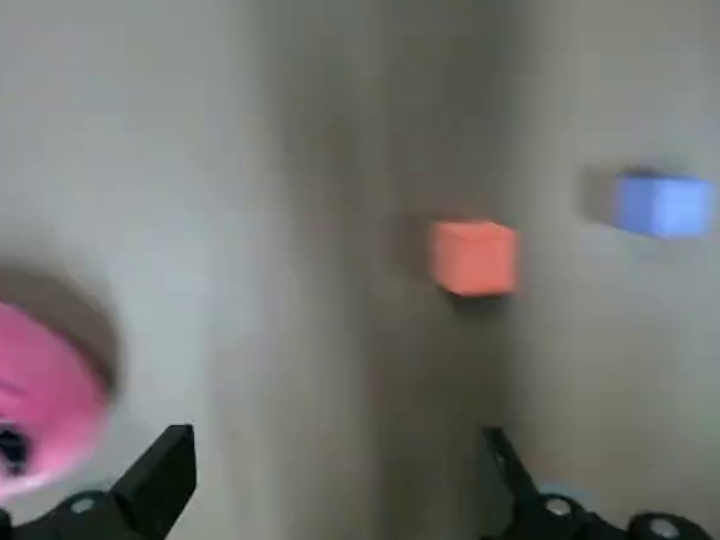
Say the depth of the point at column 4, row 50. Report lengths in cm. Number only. 39.6
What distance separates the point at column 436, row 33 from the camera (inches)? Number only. 18.5
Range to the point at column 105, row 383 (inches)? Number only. 19.0
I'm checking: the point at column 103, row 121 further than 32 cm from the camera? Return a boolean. true
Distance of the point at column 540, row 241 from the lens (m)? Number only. 0.555
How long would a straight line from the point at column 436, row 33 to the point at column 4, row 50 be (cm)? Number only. 37.6
